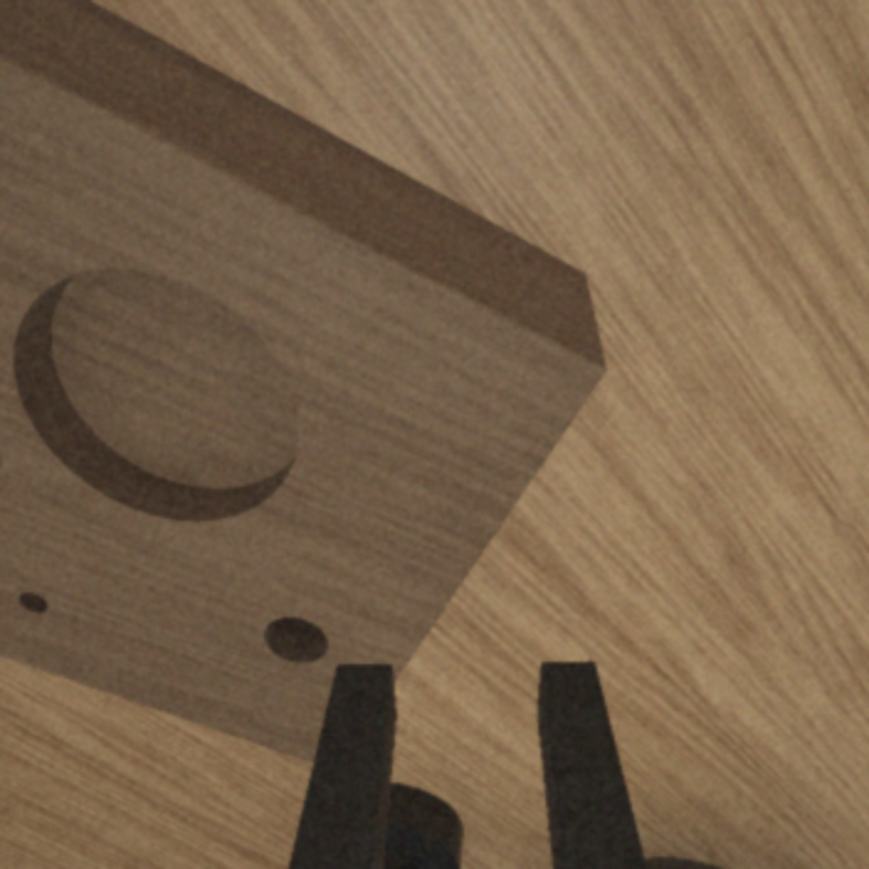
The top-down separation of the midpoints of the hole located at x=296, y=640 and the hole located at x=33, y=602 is 0.063 m.
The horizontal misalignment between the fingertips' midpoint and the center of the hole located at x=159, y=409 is 0.070 m.
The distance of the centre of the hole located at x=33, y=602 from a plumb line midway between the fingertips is 0.110 m.
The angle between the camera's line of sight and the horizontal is 59 deg.
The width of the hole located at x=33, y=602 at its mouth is 0.007 m.
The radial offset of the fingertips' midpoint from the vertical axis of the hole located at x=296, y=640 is 0.055 m.
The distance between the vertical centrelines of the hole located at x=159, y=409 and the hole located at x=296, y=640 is 0.066 m.
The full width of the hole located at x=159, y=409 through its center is 0.055 m.
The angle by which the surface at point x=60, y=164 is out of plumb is 90 deg.
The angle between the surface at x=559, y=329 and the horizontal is 90 deg.
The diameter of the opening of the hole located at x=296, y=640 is 0.016 m.
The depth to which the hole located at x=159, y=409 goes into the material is 0.013 m.
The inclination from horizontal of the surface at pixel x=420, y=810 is 90 deg.
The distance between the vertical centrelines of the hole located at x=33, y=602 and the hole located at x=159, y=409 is 0.070 m.
